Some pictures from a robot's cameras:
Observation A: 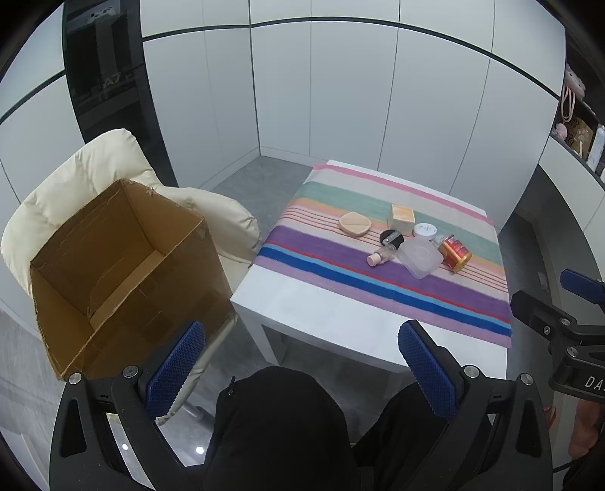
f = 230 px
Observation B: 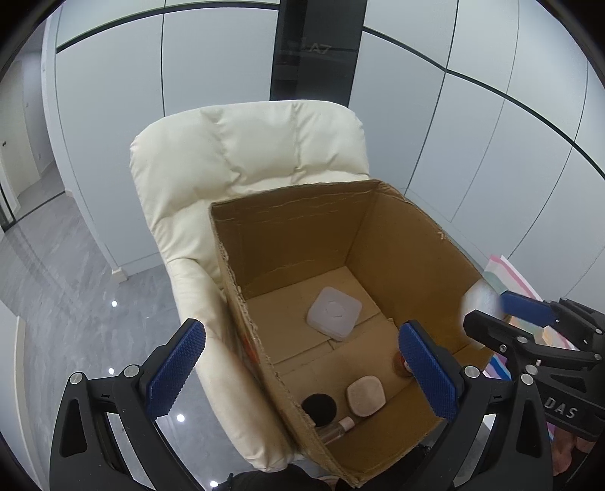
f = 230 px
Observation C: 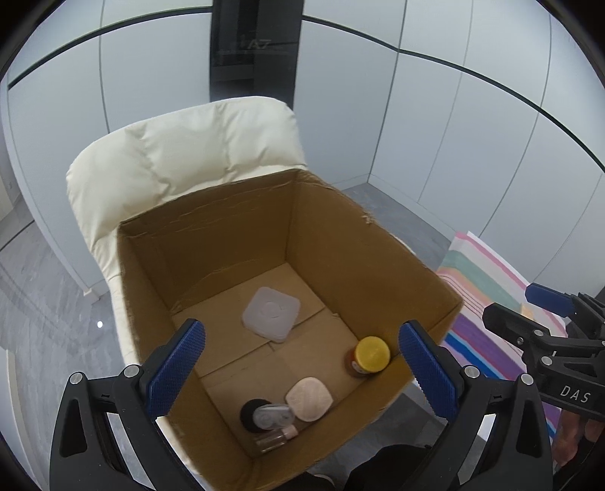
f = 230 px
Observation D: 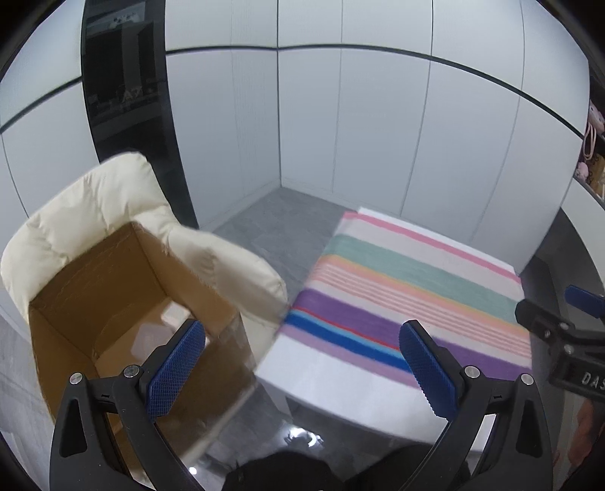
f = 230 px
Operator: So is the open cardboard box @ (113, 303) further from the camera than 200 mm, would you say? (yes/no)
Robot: yes
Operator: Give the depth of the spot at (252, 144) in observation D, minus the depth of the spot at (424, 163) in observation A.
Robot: 170 mm
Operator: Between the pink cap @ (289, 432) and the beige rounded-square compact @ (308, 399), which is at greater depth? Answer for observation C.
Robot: the beige rounded-square compact
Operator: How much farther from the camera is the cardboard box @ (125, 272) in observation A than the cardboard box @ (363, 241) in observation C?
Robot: 146 mm
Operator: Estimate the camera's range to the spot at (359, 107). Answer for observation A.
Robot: 1071 mm
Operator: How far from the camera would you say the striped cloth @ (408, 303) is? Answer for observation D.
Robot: 429 mm
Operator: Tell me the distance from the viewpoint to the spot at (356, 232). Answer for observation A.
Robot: 468 mm
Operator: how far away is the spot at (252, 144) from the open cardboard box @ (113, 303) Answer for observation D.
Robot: 1215 mm
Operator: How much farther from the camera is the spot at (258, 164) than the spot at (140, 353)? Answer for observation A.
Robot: 1359 mm
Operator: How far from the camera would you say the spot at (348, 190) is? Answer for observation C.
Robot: 1540 mm
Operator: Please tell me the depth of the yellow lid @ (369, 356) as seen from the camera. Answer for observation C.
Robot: 305 mm
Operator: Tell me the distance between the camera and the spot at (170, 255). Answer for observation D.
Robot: 279 mm
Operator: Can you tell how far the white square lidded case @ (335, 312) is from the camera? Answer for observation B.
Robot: 389 mm
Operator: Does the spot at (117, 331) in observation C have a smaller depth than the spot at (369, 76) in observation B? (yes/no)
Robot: yes
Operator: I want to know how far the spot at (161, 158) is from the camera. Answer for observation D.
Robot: 836 mm
